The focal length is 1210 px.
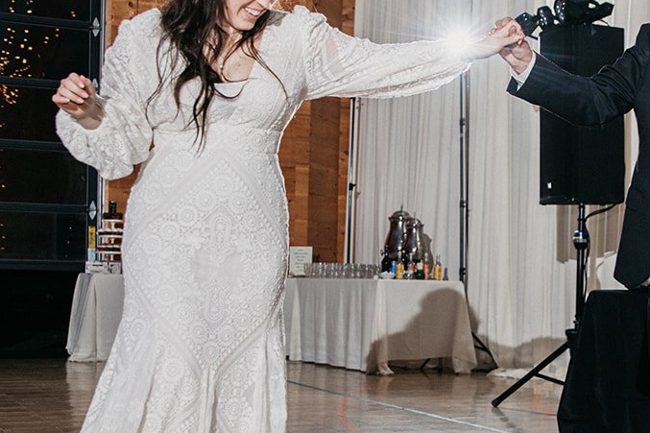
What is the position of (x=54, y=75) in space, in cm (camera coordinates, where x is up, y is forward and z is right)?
(130, 1121, -250)

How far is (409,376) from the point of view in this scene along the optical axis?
8.51m

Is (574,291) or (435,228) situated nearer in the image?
(574,291)

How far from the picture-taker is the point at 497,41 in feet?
9.53

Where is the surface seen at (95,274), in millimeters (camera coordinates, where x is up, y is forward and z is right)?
(-456, 9693, -1825)

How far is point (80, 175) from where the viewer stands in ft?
36.6

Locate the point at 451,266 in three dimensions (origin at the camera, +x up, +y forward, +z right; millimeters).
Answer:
(-416, 10133, 1061)

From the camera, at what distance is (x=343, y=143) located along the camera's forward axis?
12.0 meters

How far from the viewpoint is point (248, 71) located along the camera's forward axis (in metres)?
2.75

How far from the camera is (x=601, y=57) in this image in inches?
261

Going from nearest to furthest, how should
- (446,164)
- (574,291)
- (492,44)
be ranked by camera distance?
(492,44)
(574,291)
(446,164)

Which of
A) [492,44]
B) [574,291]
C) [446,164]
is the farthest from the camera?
[446,164]

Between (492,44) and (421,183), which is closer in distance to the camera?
(492,44)

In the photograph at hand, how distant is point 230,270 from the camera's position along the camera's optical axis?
2708mm

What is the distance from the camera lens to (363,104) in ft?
38.4

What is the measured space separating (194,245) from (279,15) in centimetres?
59

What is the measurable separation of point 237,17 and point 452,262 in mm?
7535

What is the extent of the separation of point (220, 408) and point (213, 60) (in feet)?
2.56

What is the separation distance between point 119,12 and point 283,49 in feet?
28.4

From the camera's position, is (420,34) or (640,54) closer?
(640,54)

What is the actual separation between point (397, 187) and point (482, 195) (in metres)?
1.46

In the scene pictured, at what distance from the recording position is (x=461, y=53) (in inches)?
114

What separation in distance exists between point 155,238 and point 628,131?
584 cm
